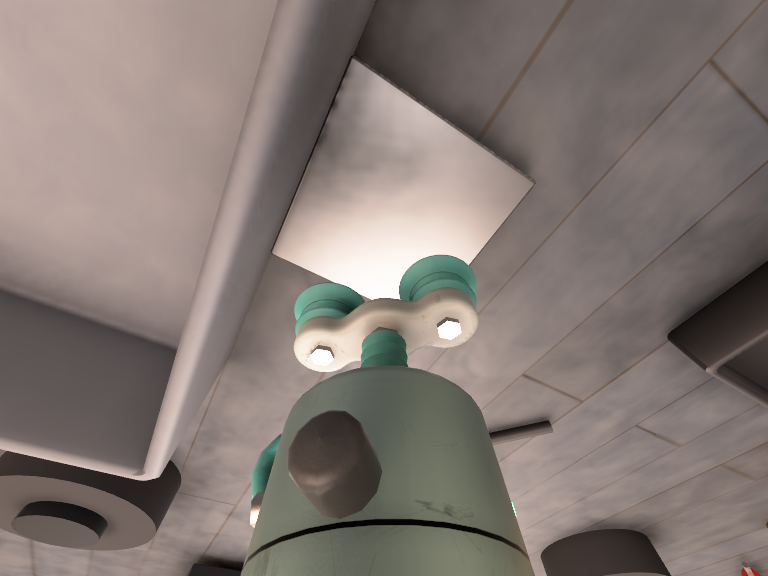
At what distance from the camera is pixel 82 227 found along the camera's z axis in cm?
19.3

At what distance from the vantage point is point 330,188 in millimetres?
176

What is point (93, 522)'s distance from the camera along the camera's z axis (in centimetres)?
30.4

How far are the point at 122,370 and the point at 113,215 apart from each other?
0.107 metres

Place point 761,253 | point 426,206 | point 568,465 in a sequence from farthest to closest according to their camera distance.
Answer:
point 568,465 → point 761,253 → point 426,206

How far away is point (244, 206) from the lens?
3.75 inches

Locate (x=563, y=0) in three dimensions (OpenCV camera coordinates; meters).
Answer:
(0.085, -0.136, 0.145)

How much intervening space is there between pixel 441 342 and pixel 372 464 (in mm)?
72

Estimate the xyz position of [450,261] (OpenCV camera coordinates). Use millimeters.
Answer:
(27, -11, 122)

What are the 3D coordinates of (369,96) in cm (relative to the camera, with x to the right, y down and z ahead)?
(-0.7, -9.6, 15.2)

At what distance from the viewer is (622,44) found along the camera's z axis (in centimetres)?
15.4

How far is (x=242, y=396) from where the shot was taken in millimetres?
292

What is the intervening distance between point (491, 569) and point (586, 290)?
0.239 meters

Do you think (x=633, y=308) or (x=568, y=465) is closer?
(x=633, y=308)

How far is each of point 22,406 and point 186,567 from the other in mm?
562

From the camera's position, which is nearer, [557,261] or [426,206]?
[426,206]

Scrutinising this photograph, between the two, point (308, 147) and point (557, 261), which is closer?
point (308, 147)

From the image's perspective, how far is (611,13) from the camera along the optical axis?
0.147 meters

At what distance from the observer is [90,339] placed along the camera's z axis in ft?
0.716

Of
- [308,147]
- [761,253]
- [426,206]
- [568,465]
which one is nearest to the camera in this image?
[308,147]

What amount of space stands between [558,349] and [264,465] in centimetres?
25.9

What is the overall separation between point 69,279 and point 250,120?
229 millimetres

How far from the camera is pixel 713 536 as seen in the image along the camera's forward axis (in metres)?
0.480
